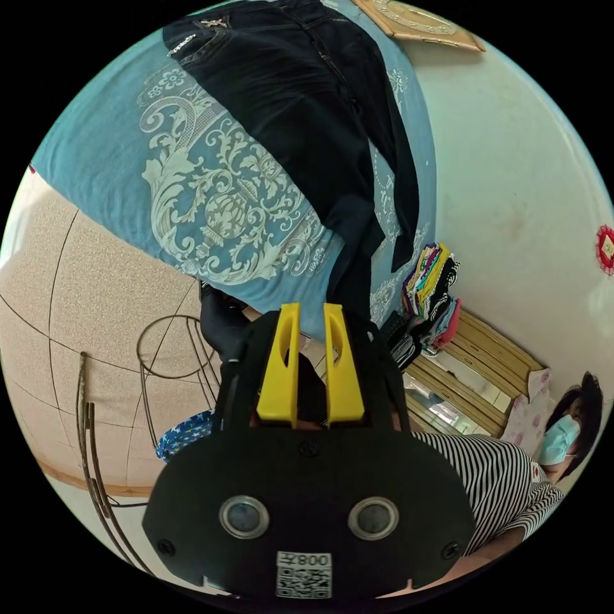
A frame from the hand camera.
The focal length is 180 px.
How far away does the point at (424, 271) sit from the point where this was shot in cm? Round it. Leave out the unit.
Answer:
108
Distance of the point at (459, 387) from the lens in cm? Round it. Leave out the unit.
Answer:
161
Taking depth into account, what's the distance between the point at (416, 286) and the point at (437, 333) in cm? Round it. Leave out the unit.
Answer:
72
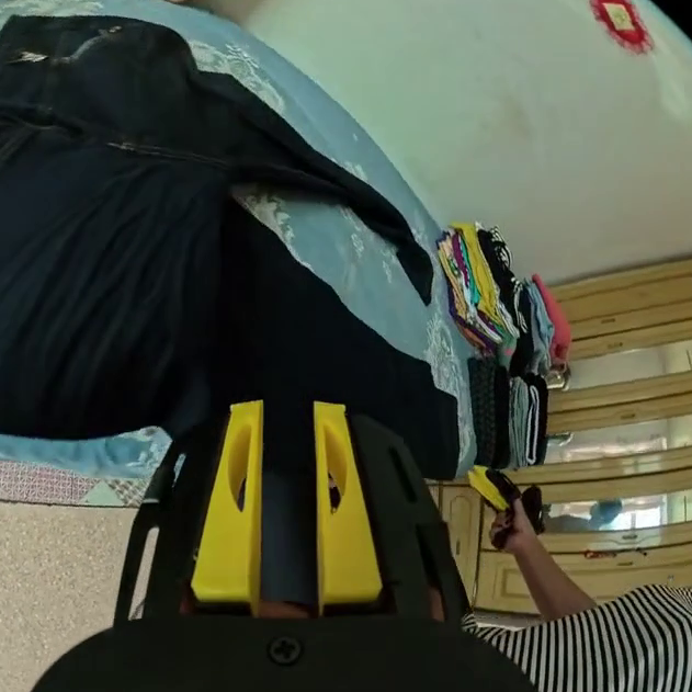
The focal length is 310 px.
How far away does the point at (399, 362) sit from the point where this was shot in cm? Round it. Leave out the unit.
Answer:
67
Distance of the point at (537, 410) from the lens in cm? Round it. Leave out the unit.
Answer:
149
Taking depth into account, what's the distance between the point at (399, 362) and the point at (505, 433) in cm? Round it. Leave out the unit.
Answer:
94
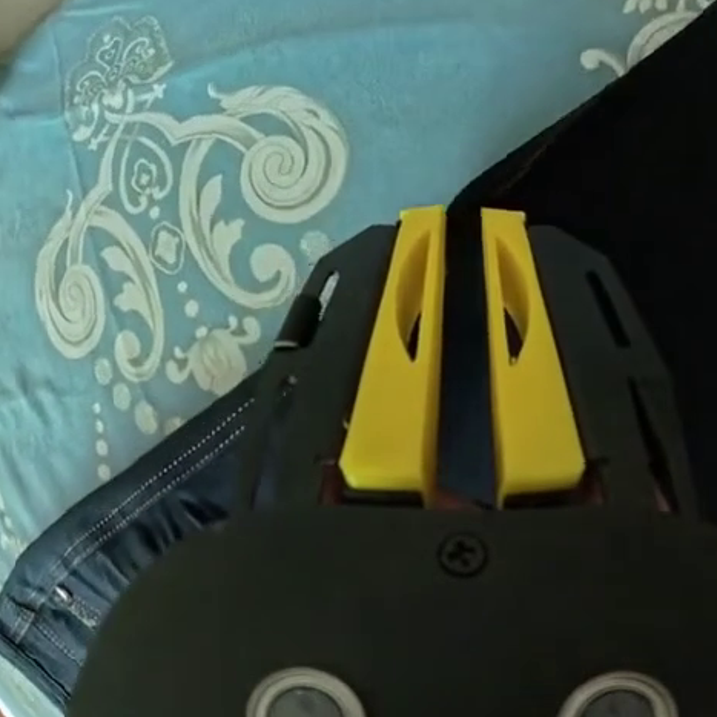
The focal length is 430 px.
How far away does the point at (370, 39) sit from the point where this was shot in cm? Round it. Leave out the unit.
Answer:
25
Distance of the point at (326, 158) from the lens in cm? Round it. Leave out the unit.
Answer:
26
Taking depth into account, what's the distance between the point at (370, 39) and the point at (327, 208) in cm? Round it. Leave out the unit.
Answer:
13
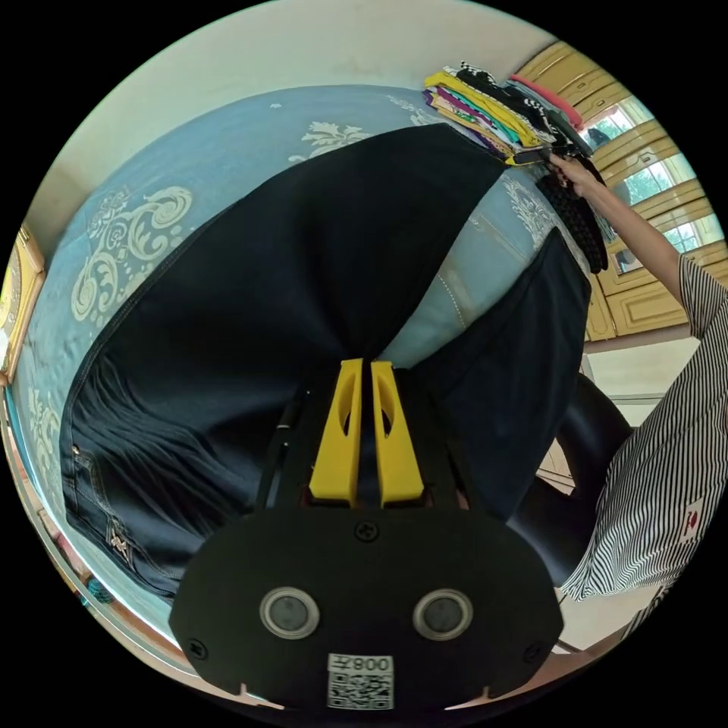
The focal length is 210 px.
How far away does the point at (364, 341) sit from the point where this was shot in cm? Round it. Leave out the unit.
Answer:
24
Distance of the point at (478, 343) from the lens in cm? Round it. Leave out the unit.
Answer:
29
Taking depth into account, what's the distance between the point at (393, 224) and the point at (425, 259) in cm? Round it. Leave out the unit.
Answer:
7
